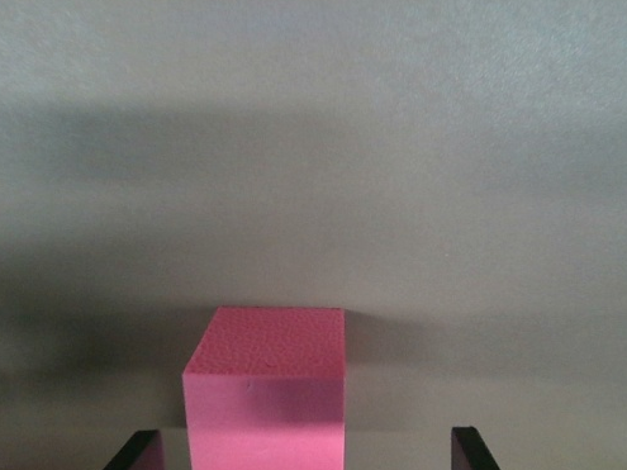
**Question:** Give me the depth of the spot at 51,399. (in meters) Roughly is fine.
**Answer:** 0.25

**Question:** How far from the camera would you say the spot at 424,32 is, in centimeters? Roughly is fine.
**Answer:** 20

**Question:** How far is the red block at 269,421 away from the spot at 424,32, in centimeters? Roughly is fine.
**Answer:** 16

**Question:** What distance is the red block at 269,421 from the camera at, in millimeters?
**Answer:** 179

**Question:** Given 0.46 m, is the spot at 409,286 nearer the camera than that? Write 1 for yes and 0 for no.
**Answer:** 1

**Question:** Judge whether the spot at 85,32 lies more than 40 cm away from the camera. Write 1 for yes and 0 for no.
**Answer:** 0

